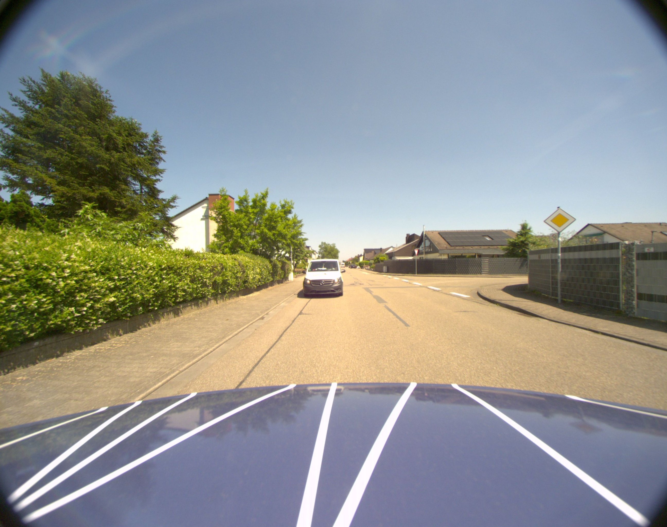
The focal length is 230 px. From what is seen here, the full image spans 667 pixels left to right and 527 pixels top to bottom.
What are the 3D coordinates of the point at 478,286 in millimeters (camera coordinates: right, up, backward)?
(10120, -1396, -16502)

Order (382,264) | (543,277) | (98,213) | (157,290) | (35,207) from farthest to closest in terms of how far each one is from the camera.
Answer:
(382,264)
(98,213)
(35,207)
(543,277)
(157,290)

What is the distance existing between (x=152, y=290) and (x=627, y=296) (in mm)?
11889

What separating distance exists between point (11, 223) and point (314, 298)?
363 inches

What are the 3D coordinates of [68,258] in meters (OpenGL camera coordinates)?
(-4.59, 0.12, -4.04)

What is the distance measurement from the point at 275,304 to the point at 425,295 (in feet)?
25.0

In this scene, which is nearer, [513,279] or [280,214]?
[280,214]

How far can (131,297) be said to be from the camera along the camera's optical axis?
4909mm

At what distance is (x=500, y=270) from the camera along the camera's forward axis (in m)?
25.2

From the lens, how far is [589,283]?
707 cm

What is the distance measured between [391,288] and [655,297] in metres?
10.5

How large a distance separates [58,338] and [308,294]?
24.9 feet

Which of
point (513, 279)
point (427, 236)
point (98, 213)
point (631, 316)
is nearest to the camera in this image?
point (631, 316)

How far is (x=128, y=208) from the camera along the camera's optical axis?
44.1 feet

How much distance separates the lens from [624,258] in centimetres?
614

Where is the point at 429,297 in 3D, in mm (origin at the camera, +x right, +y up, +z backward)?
(4588, -1513, -11316)

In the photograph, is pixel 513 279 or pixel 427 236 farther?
pixel 427 236

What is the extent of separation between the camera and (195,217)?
84.0 feet

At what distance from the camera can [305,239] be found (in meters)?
33.6

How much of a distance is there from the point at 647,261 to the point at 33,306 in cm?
1218

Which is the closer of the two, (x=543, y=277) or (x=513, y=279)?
(x=543, y=277)

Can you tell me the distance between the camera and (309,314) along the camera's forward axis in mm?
8003

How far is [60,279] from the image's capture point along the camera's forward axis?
3676mm
